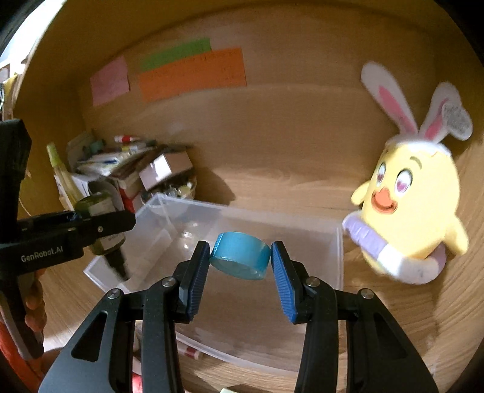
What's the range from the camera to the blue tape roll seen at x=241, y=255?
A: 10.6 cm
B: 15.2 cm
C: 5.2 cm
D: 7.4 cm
A
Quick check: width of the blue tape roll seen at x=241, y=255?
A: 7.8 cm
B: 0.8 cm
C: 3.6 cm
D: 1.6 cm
C
